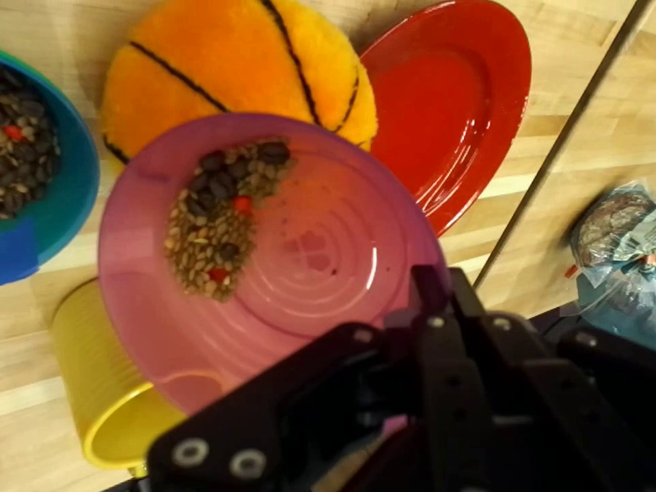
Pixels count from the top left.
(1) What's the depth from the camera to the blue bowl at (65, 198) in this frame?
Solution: Depth: 24.8 cm.
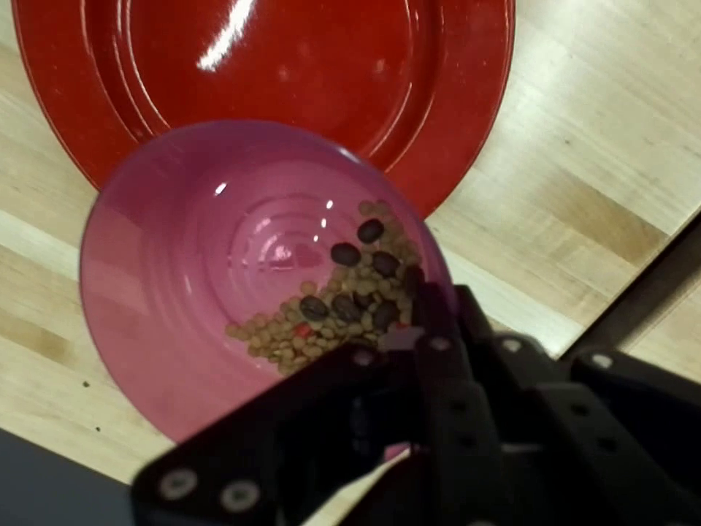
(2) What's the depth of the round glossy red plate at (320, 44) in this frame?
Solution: Depth: 29.8 cm.
